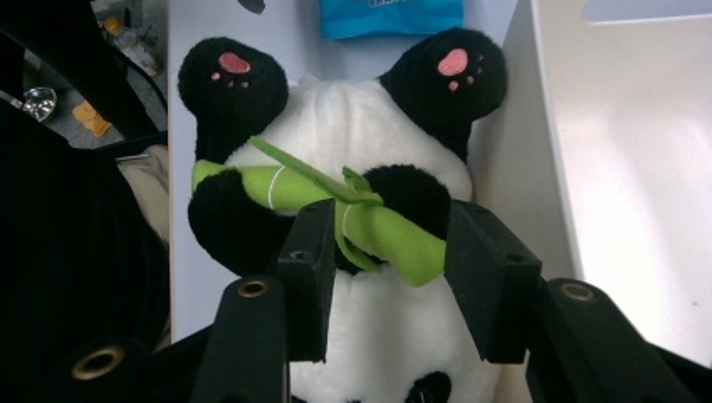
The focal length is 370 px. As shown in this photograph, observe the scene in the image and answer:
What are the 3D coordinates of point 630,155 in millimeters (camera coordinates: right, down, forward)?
(193, -32, 255)

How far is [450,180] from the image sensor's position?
182 mm

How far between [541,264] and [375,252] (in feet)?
0.232

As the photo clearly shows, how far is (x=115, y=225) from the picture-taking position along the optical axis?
1.152 feet

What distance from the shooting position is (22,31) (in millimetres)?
377

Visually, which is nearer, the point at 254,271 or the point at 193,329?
the point at 254,271

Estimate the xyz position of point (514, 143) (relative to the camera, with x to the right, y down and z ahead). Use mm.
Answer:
(67, -24, 153)

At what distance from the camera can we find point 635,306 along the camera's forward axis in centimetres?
22.7

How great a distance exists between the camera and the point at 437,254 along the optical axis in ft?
0.402

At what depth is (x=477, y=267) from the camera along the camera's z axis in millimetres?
80

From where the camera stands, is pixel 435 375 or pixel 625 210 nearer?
pixel 435 375

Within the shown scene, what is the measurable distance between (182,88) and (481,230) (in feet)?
0.463

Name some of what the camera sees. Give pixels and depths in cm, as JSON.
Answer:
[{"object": "green felt bamboo roll", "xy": [294, 187], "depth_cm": 15.4}]

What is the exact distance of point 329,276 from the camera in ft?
0.282

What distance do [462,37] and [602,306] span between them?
13.5 centimetres

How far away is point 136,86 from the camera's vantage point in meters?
1.183

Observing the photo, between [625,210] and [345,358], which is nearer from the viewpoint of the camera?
[345,358]

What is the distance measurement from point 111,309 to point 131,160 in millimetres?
171
